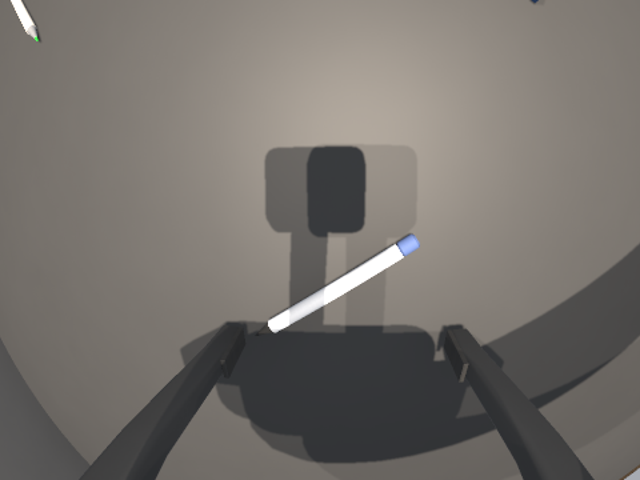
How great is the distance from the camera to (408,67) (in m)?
0.11

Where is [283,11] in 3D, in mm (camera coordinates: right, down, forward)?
(-18, -103, 111)

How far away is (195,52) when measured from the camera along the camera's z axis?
0.12 metres

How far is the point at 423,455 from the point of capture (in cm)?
17.0

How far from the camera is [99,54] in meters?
0.12

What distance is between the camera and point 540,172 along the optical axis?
0.12 m

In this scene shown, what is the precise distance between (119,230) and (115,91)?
7.5 cm

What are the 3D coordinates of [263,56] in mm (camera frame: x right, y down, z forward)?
(-26, -81, 118)

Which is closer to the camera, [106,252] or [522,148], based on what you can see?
[522,148]

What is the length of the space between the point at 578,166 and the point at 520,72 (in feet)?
0.19

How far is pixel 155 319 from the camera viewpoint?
0.512 ft

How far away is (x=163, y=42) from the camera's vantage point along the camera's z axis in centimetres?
11.7

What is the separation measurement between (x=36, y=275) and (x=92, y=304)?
67 millimetres

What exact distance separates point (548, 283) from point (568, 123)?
85 millimetres

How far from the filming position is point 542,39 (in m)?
0.10

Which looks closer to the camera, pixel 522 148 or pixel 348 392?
pixel 522 148
